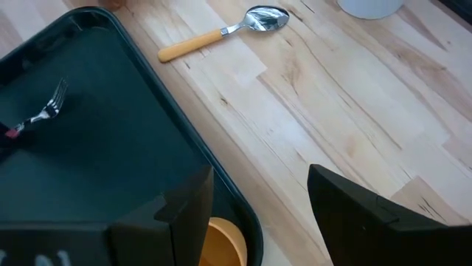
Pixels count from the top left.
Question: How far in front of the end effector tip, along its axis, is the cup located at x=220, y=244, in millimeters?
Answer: 117 millimeters

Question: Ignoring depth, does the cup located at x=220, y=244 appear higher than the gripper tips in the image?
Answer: no

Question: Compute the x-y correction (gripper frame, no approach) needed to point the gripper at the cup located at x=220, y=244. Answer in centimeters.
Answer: 2.9 centimeters to the left, 15.9 centimeters down

